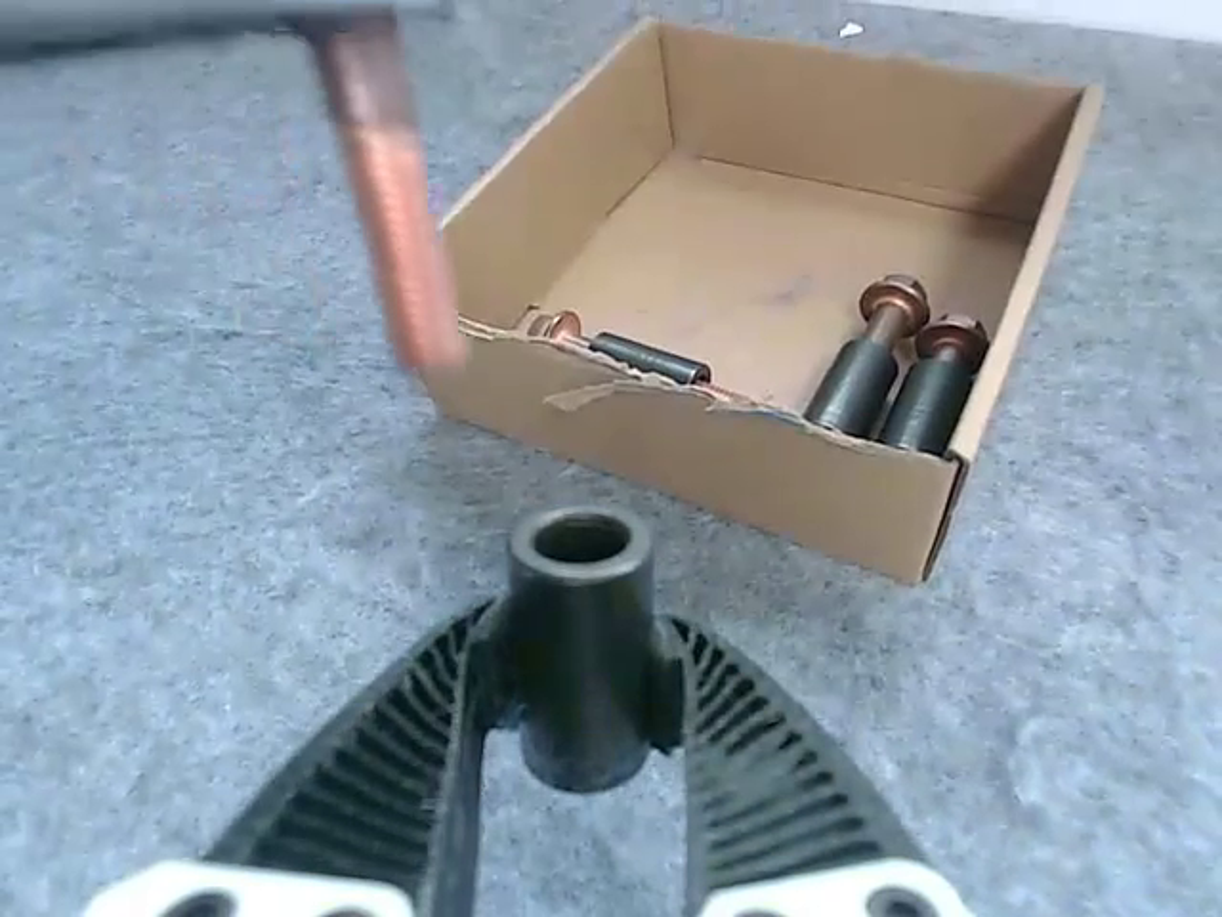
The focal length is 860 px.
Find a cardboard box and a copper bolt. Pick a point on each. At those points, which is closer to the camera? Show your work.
Cardboard box: at (711, 195), depth ~ 32.1 cm
Copper bolt: at (892, 304), depth ~ 25.5 cm
Depths: 25.5 < 32.1
Answer: copper bolt
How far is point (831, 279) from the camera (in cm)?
28.6
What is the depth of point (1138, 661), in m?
0.196
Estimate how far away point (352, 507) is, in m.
0.248
